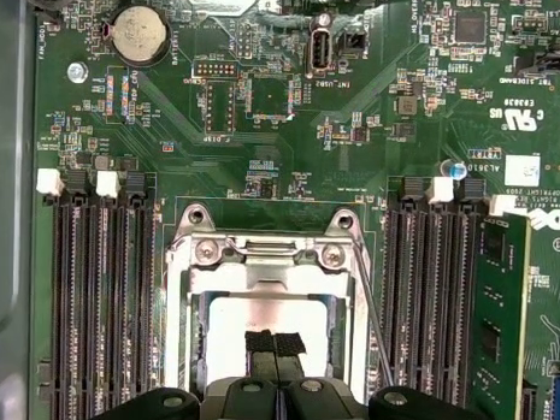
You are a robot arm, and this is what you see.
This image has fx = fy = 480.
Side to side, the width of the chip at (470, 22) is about 0.4 inches.
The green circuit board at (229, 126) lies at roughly 7.0 inches from the camera.
